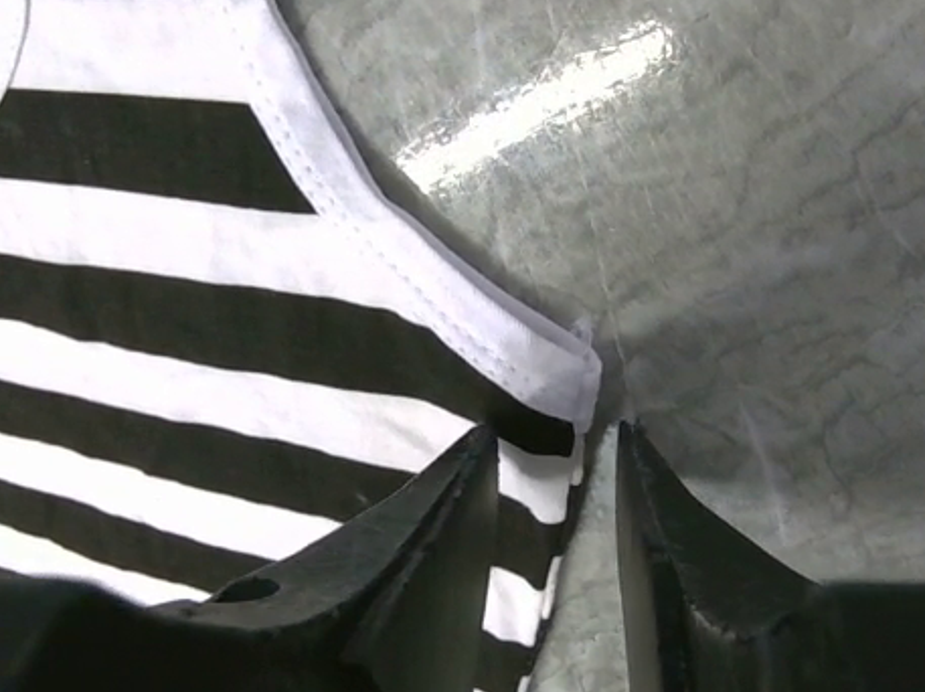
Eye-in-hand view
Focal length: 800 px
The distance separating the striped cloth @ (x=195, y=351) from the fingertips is 9 centimeters.
